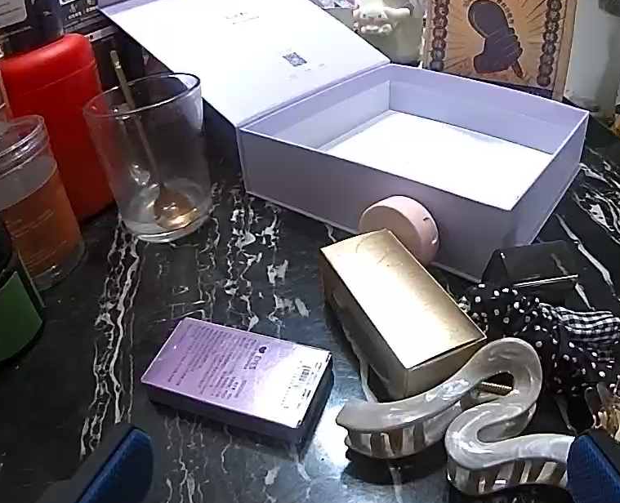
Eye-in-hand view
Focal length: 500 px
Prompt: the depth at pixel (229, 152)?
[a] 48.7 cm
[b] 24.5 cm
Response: a

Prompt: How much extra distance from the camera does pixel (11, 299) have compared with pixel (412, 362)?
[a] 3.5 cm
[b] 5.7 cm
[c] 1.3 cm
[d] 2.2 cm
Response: b

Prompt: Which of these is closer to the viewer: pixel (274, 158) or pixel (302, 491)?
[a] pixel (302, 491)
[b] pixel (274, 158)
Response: a

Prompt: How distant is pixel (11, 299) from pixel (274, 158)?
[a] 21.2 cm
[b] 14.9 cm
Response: a

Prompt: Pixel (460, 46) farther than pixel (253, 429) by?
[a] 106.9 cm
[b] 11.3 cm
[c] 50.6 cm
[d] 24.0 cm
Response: d

